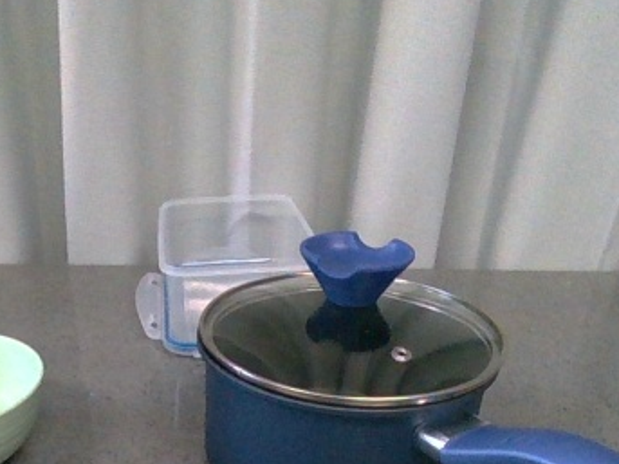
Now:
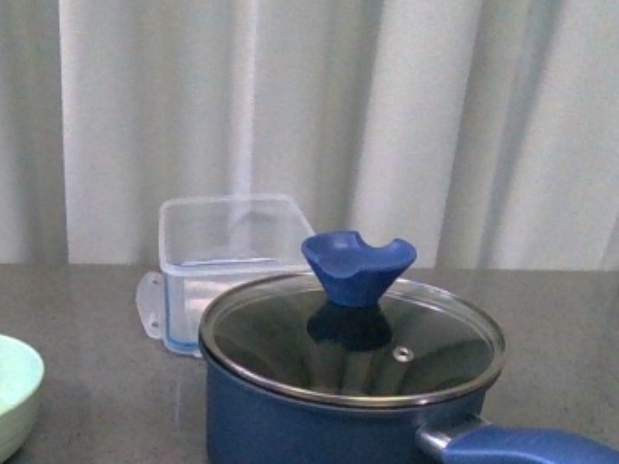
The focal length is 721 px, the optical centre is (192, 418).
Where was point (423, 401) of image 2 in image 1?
[421, 401]
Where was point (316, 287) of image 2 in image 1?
[315, 288]
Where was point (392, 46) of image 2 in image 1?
[391, 47]
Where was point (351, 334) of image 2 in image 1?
[349, 335]
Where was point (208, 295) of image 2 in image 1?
[207, 295]
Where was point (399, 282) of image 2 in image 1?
[397, 282]
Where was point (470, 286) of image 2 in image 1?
[468, 286]
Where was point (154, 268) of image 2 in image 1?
[153, 268]
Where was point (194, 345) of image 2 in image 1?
[192, 346]
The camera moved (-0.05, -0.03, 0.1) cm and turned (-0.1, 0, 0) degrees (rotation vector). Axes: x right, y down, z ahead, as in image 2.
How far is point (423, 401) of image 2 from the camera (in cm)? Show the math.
Same point in image 1: (421, 401)
Lens distortion: small
Corrected for the turn = (421, 401) rotated by (0.1, 0, 0) degrees = (421, 400)
Shift in x = 421 - 423 = -2 px, too small to triangulate
Depth by eye ≈ 34.3 cm
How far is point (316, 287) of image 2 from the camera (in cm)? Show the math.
Same point in image 1: (315, 288)
Lens distortion: small
Corrected for the turn = (315, 288) rotated by (0.1, 0, 0) degrees = (315, 287)
Shift in x = 315 - 316 = -1 px, too small to triangulate
Depth by eye ≈ 44.4 cm
